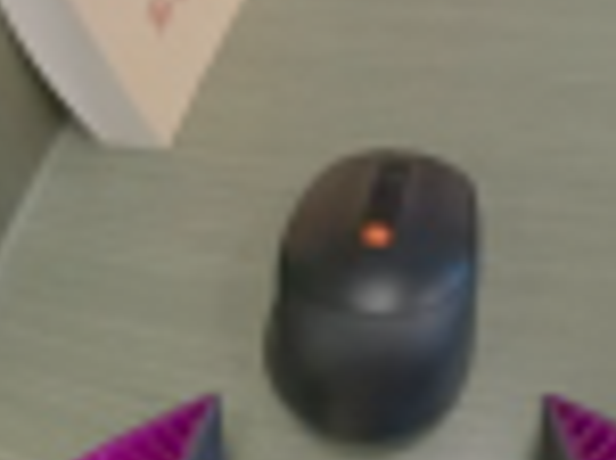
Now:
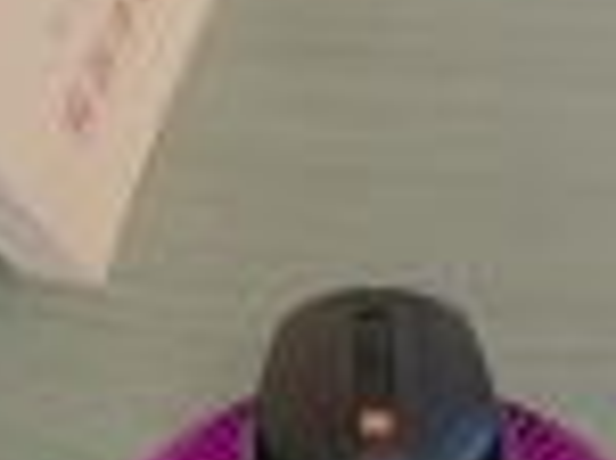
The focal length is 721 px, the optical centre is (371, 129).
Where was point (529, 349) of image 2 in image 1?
[519, 207]
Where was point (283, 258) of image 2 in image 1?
[317, 132]
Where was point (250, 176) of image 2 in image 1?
[296, 74]
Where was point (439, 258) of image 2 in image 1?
[444, 136]
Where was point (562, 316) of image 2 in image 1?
[543, 183]
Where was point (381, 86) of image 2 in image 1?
[409, 12]
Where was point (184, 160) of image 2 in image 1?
[243, 62]
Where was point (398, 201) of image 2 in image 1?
[414, 94]
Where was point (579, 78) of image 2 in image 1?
[577, 10]
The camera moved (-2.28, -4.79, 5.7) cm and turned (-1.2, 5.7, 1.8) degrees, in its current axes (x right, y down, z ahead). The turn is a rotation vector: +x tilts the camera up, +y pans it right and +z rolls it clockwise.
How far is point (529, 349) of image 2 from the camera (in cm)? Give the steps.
Same point in image 1: (519, 207)
Lens distortion: too large to triangulate
Estimated depth ≈ 21.8 cm
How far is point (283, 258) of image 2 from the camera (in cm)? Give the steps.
Same point in image 1: (317, 132)
Lens distortion: small
With the camera's turn undone = (317, 132) rotated by (1.2, -5.7, -1.8) degrees = (244, 120)
Parallax in y = 120 - 258 = -138 px
Pixels from centre = 120 - 129 = -9 px
Depth = (focal length × move down - pixels from centre × move ahead) / parallax = (721 × (-4.79) - (-9) × 5.7) / (-138) = (-3453.59 - (-51.3)) / (-138) = -3402.29 / (-138) = 24.7 cm
